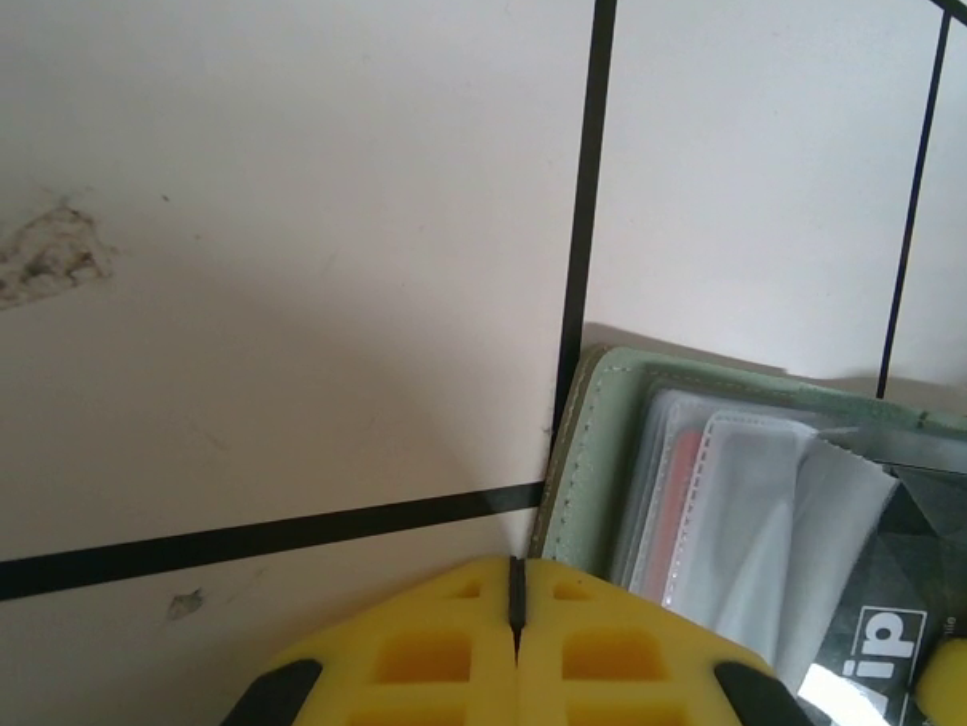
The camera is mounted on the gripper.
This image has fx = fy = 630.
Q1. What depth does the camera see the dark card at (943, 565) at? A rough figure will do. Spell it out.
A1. Twelve centimetres

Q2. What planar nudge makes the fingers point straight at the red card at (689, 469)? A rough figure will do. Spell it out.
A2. Three centimetres to the right, then one centimetre up

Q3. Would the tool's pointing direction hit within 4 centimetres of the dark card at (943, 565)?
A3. Nope

